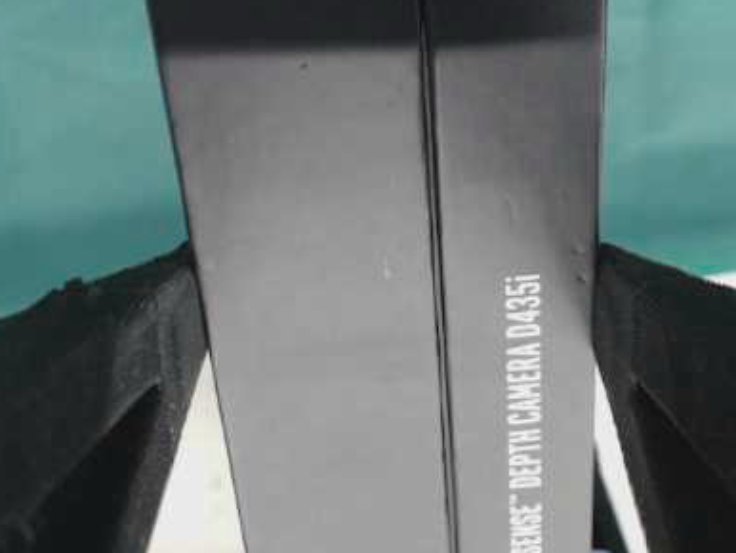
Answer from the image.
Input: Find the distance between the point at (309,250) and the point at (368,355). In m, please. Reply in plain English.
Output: The point at (309,250) and the point at (368,355) sit about 0.018 meters from each other.
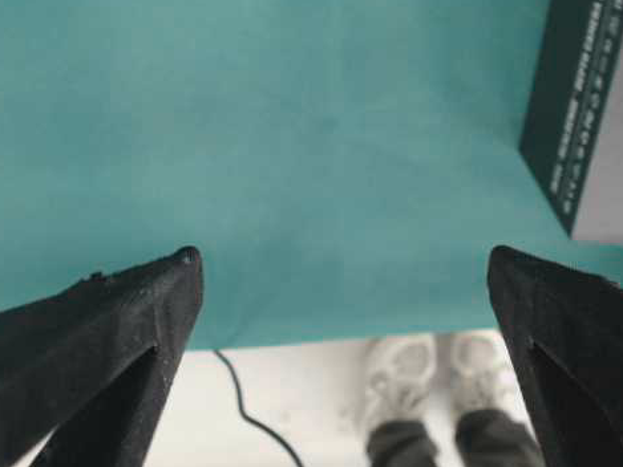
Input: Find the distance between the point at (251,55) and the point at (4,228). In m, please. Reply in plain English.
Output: The point at (251,55) and the point at (4,228) sit about 0.166 meters from each other.
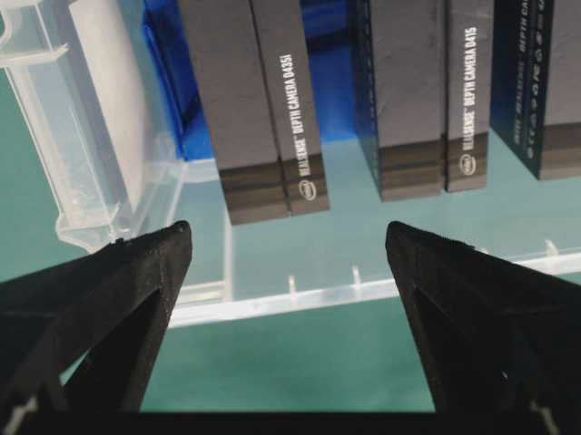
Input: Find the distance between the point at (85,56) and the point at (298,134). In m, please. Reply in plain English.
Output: The point at (85,56) and the point at (298,134) sit about 0.102 meters from each other.
